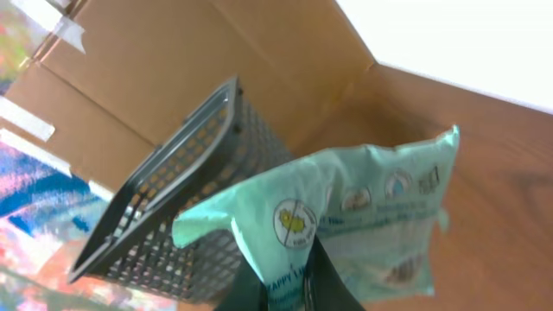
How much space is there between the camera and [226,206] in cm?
8.3

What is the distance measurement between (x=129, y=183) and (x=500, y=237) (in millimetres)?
719

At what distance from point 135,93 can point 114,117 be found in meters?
0.085

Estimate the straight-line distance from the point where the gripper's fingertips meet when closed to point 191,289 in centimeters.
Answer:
51.0

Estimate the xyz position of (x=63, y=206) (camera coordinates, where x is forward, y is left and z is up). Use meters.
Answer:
(0.801, 0.608, -0.152)

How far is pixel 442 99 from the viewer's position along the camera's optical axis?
1.706ft

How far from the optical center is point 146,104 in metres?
0.705

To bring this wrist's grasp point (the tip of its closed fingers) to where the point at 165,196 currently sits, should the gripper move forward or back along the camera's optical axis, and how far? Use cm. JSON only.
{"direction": "forward", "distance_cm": 27.8}

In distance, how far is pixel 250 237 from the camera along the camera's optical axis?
0.256ft

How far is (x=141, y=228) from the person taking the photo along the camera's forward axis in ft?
1.311

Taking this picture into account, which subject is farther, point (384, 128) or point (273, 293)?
point (384, 128)

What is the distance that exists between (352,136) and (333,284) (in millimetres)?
607

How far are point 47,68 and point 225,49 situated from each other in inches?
16.05

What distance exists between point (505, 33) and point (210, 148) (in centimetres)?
38.7

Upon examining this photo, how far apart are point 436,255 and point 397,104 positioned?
34.7cm

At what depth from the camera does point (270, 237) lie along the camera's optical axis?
3.06 inches

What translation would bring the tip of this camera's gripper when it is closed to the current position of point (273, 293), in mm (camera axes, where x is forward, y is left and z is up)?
(-20, 0, -3)

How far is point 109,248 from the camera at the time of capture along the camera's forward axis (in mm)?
413

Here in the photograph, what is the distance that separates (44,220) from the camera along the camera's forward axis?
2.654ft

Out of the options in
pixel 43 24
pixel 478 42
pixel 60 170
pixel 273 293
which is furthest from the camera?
pixel 60 170

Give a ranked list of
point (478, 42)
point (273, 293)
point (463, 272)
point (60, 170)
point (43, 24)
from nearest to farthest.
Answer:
1. point (273, 293)
2. point (463, 272)
3. point (478, 42)
4. point (43, 24)
5. point (60, 170)

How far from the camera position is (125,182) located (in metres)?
0.683

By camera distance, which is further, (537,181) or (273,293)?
(537,181)

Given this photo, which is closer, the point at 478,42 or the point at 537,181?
the point at 537,181

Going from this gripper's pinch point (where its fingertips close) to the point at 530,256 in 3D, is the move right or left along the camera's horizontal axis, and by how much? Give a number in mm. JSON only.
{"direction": "right", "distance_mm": 272}

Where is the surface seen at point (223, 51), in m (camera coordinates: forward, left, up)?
(0.679, 0.123, 0.250)

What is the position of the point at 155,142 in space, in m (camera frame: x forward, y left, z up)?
(0.756, 0.319, 0.033)
